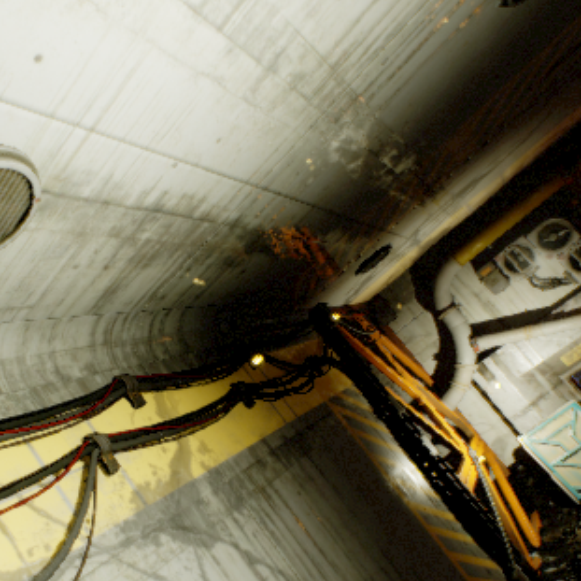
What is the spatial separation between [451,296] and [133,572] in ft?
44.5

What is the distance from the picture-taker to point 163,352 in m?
6.82

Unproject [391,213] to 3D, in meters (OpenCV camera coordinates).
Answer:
(1.54, -1.14, 10.56)

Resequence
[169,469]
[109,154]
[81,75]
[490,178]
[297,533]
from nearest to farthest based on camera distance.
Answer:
1. [81,75]
2. [109,154]
3. [169,469]
4. [297,533]
5. [490,178]

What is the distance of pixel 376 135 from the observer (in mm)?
7021

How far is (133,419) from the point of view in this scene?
18.0ft

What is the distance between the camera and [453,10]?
5857 millimetres

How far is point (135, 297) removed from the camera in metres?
5.89

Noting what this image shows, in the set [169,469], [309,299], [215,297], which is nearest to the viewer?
[169,469]

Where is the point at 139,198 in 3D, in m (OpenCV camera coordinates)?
(-1.14, -0.66, 4.50)

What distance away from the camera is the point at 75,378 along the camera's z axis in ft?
17.3

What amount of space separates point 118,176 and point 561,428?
1426cm

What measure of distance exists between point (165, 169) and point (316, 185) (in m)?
2.79

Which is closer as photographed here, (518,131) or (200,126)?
(200,126)

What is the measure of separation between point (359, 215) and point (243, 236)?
3040 millimetres

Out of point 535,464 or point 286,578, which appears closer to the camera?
point 286,578

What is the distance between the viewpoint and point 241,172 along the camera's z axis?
5.40 meters

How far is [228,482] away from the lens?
597cm

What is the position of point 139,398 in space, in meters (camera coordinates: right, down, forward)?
(-1.51, 1.08, 5.72)

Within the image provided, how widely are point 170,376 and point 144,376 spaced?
47cm

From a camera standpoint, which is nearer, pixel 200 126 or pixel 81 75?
pixel 81 75

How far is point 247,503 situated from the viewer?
19.6 ft

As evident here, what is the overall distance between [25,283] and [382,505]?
6272 mm
